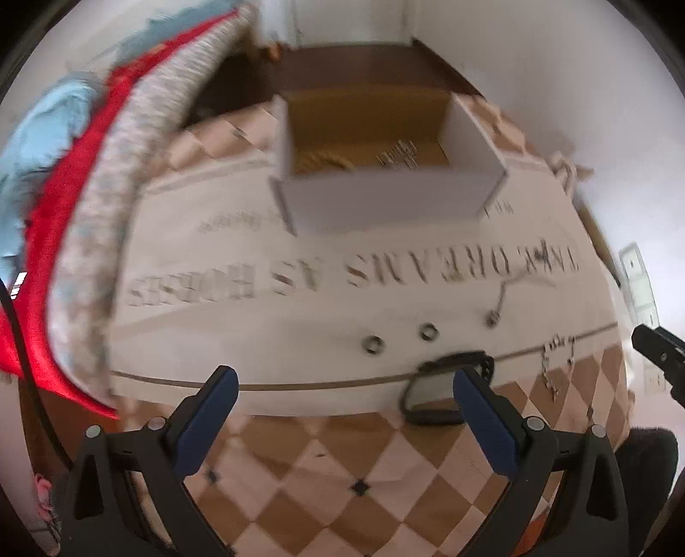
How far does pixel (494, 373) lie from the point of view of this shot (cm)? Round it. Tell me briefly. The camera is separated from pixel (494, 373) by 18 centimeters.
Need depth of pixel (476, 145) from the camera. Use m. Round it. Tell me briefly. Pixel (476, 145) lies at roughly 0.19 meters from the camera.
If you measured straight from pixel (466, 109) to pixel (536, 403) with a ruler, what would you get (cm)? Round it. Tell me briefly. Between pixel (466, 109) and pixel (536, 403), the distance is 28 centimeters.
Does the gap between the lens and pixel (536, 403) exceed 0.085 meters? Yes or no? Yes
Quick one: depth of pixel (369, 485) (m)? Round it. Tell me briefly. The camera is separated from pixel (369, 485) by 0.16 meters.
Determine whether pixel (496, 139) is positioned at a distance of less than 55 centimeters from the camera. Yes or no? Yes
